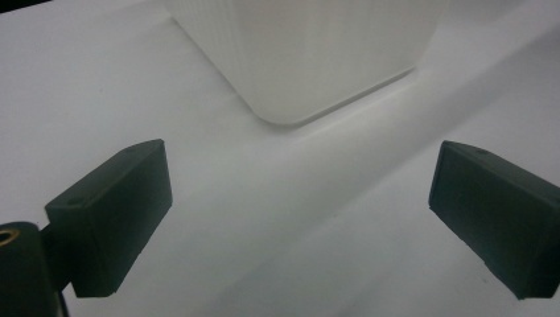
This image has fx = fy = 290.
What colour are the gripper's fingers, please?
Very dark, greenish black

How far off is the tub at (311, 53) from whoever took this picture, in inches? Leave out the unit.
5.3

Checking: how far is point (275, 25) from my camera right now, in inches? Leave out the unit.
4.7

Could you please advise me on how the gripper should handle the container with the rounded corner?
Grip its sides gently and evenly, since its walls might flex if squeezed too hard.

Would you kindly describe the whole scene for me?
A pale, plain surface fills most of the view, with the lower part of a whitish, round-cornered container standing at the top. Two dark gripper fingers reach in from the left and right edges, with nothing held between them. Soft shadows fall across the surface.

